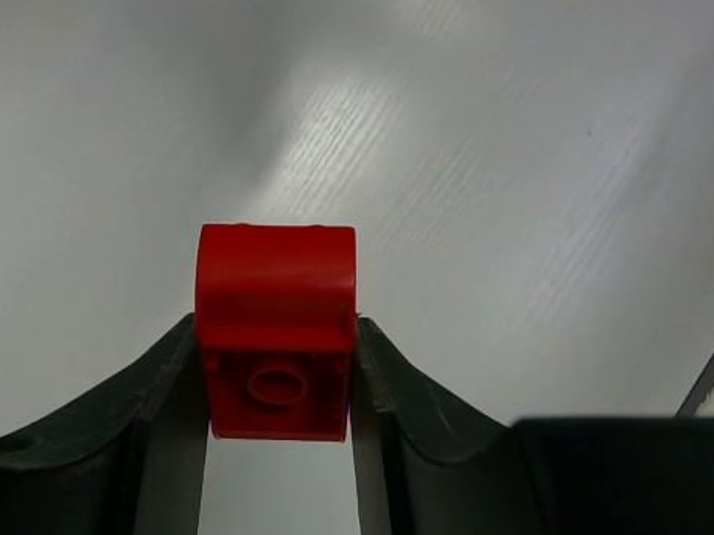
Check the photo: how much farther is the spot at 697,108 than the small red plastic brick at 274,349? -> 23.4 centimetres.
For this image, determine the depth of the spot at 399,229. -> 32.8 centimetres.
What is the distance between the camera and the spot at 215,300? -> 11.6 centimetres.
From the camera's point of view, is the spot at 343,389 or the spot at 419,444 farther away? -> The spot at 343,389.
